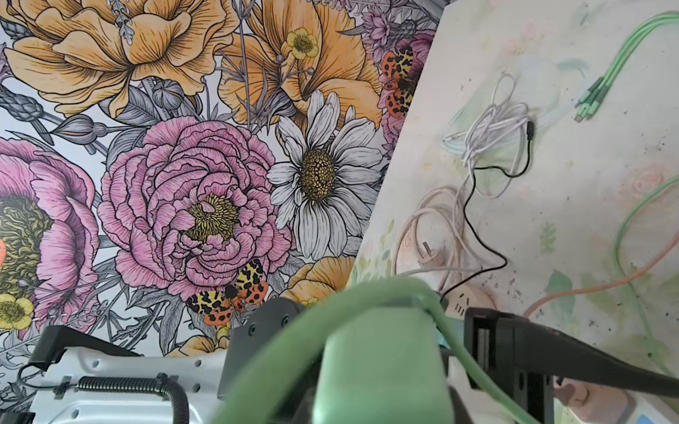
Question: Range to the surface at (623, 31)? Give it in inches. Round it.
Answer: 15 inches.

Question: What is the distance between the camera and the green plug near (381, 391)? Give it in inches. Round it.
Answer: 3 inches.

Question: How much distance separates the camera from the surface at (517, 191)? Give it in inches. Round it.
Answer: 18 inches.

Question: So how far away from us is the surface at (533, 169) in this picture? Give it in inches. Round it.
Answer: 17 inches.

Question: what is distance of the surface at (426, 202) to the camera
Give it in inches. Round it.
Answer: 25 inches.

